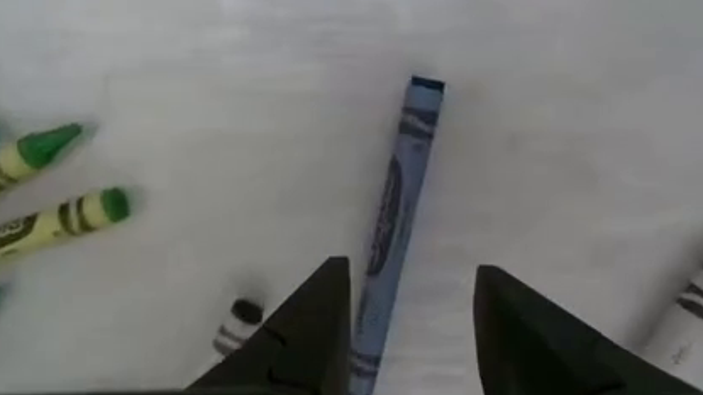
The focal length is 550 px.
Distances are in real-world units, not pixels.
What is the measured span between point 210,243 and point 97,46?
53 mm

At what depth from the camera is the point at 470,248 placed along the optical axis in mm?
132

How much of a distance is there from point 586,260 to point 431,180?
4.3 cm

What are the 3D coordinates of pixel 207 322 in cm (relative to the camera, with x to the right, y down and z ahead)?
(-3.7, 3.2, 14.1)

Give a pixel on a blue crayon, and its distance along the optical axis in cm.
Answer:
(388, 219), 12.6 cm

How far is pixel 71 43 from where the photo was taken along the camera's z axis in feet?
0.415

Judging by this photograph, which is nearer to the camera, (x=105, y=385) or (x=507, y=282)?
(x=507, y=282)

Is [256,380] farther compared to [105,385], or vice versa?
[105,385]

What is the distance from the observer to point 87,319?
14.2 centimetres

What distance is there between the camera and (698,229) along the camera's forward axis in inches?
5.05

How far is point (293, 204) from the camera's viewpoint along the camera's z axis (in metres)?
0.133

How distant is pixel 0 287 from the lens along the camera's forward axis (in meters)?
0.139

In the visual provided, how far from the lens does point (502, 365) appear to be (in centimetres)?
8.6

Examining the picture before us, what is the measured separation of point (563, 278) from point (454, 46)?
6.2cm

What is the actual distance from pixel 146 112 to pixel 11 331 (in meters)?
0.069

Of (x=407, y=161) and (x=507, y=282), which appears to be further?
(x=407, y=161)

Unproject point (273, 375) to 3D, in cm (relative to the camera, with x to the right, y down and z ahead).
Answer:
(-0.9, 2.0, 6.2)

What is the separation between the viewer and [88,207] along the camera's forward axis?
0.127 meters
